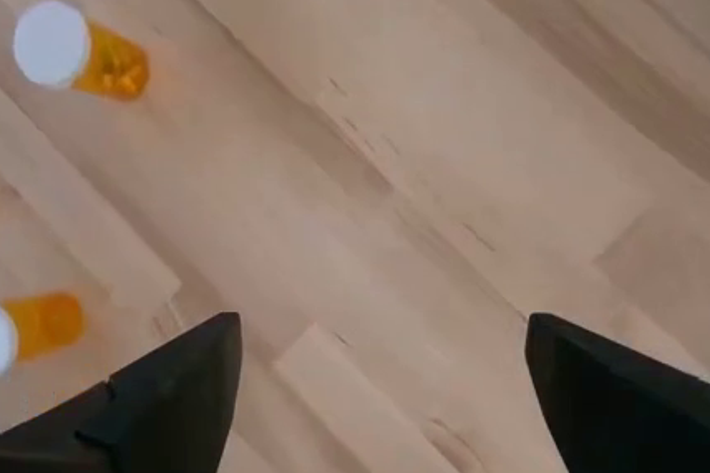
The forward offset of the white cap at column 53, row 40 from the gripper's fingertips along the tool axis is 0.21 m.
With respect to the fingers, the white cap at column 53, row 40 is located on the left.
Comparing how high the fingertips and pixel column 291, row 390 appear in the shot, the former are higher.
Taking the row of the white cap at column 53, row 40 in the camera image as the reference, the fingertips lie below it.
